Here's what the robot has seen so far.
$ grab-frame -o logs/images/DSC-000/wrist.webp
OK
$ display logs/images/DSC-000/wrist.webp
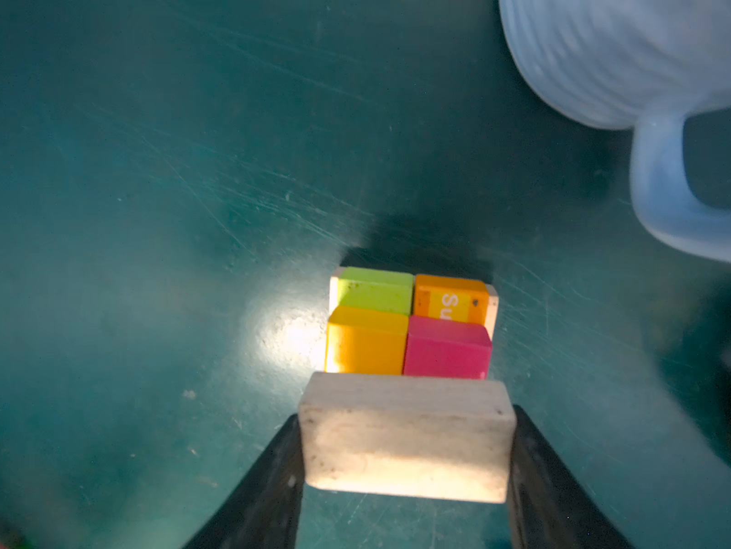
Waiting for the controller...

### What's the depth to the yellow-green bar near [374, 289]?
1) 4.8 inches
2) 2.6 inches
1) 4.8 inches

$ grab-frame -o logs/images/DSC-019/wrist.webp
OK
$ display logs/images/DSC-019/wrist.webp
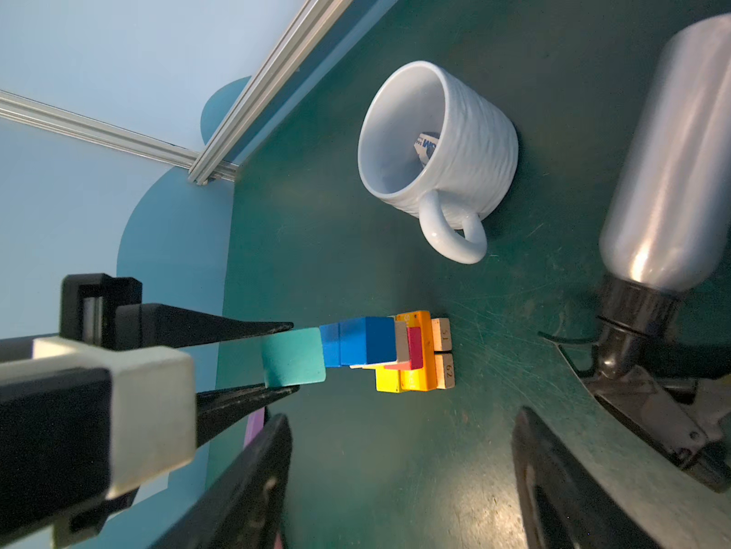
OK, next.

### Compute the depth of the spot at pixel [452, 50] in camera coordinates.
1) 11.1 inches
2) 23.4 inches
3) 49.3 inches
1) 11.1 inches

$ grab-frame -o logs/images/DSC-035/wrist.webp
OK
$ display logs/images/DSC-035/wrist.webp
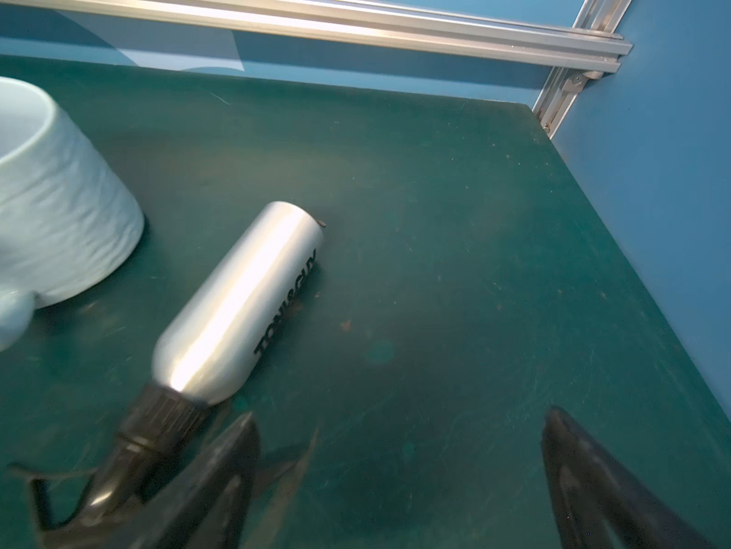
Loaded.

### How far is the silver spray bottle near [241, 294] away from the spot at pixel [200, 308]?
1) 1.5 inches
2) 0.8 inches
2) 0.8 inches

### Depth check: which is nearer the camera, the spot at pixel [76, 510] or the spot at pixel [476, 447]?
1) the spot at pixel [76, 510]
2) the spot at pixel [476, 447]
1) the spot at pixel [76, 510]

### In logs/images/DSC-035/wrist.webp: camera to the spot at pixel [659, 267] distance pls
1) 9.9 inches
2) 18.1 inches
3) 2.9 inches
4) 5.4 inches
1) 9.9 inches

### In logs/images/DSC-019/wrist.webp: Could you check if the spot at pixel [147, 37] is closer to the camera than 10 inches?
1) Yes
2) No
2) No

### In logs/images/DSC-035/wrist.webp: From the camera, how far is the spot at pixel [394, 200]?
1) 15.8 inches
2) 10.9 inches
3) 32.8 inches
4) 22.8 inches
2) 10.9 inches

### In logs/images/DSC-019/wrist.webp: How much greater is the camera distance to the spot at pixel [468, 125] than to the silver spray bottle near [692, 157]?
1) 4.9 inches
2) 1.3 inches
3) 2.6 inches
3) 2.6 inches

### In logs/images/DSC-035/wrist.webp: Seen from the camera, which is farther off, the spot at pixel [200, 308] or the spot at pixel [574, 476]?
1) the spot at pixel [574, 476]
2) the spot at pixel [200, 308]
2) the spot at pixel [200, 308]

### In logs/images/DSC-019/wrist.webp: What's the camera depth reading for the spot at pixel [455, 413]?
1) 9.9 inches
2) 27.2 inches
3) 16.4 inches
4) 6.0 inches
1) 9.9 inches

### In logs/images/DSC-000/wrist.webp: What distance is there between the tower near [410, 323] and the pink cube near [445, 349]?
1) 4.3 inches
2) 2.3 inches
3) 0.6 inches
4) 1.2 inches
3) 0.6 inches

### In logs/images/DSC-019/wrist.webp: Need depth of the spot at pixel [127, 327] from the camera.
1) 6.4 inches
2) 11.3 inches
1) 6.4 inches

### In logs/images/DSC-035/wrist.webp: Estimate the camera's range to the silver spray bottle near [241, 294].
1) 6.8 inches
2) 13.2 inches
1) 6.8 inches

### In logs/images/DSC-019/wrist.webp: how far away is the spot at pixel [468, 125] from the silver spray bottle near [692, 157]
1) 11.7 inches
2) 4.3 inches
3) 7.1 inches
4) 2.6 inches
2) 4.3 inches

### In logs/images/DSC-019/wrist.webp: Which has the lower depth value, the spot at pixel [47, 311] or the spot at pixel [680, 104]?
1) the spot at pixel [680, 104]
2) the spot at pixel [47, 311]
1) the spot at pixel [680, 104]

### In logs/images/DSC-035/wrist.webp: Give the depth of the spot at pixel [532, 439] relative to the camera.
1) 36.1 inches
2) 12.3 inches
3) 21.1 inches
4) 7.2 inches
4) 7.2 inches

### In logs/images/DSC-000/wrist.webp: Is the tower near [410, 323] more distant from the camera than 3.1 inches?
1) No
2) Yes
2) Yes

